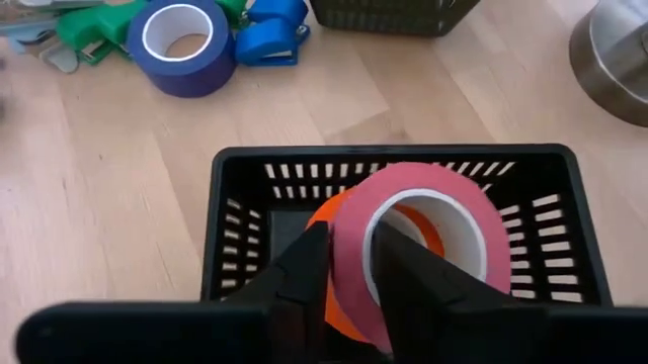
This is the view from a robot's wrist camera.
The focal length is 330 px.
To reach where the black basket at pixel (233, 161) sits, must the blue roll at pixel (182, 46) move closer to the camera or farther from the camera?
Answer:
closer
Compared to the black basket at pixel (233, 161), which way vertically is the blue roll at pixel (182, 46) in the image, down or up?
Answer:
up
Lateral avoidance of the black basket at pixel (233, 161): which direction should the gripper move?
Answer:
right
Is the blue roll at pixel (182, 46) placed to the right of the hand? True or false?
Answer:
false
